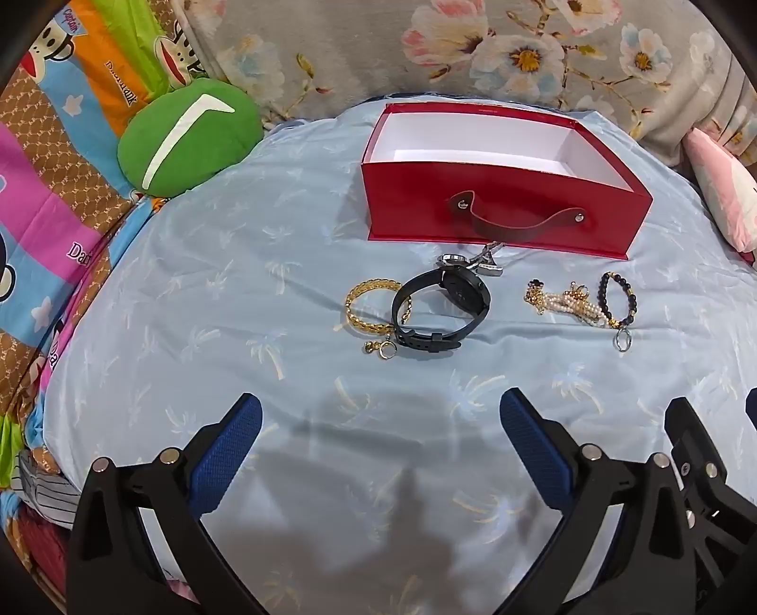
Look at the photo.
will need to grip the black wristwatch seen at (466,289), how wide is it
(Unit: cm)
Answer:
8.3 cm
